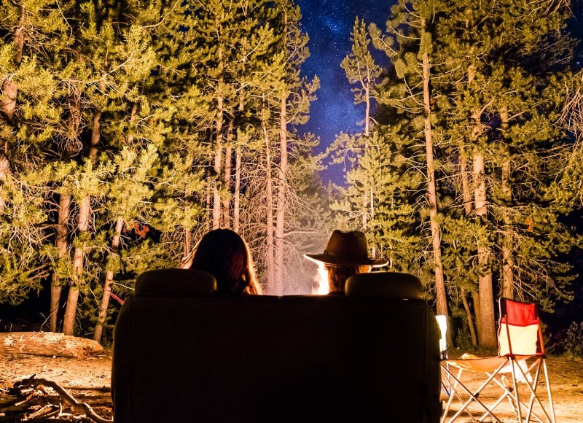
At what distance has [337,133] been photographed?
787 inches

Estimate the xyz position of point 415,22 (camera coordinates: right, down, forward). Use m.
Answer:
(4.31, -6.53, 16.03)

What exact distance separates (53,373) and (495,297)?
16139mm

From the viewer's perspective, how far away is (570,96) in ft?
42.3

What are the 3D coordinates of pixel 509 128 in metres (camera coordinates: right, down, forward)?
(6.71, -2.55, 14.27)

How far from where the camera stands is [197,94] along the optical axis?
14094 millimetres

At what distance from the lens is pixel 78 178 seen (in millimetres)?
10742

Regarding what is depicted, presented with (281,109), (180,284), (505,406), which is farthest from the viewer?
(281,109)

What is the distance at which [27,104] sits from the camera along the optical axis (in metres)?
9.55

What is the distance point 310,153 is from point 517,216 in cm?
1126

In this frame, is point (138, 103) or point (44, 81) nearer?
point (44, 81)

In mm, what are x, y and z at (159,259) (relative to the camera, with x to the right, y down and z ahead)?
(-3765, 1359, 13156)

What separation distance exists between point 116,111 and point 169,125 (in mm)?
2255

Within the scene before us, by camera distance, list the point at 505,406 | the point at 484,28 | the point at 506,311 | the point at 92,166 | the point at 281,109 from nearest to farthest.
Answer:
the point at 506,311
the point at 505,406
the point at 92,166
the point at 484,28
the point at 281,109

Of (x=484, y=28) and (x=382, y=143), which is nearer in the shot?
(x=484, y=28)

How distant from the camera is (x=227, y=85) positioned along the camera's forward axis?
17.2 metres

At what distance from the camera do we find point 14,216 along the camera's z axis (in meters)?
9.66

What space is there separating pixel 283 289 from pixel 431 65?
444 inches

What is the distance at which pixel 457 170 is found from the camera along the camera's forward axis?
58.3 feet

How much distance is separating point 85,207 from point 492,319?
12.3 meters

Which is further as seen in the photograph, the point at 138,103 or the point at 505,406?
the point at 138,103

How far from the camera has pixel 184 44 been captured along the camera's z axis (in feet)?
50.8

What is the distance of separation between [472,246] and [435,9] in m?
7.78
